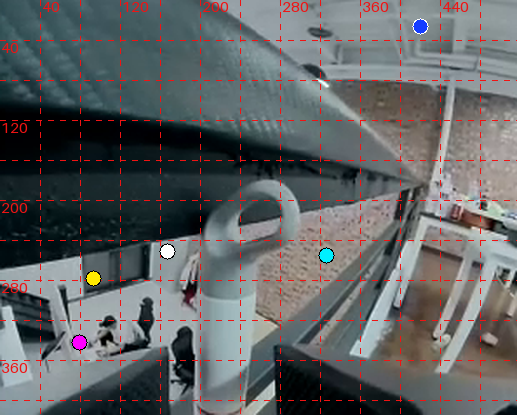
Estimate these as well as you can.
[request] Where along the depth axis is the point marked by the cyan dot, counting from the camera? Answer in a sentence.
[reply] In camera coordinates, the point marked by the cyan dot has a depth of 15.4 feet.
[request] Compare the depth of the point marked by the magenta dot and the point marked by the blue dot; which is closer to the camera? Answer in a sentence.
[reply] Weighing the point marked by the magenta dot against the point marked by the blue dot for camera distance, the nearer is the point marked by the blue dot.
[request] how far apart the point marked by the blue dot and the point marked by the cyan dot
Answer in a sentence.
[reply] The Euclidean distance from the point marked by the blue dot to the point marked by the cyan dot measures 12.5 feet.
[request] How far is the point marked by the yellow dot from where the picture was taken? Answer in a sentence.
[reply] The point marked by the yellow dot sits 18.3 feet from the camera.
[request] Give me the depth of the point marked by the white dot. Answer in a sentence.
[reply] The estimated depth of the point marked by the white dot from the camera is 21.5 feet.
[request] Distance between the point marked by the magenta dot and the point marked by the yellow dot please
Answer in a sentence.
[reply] A straight line from the point marked by the magenta dot to the point marked by the yellow dot would be 6.3 feet long.
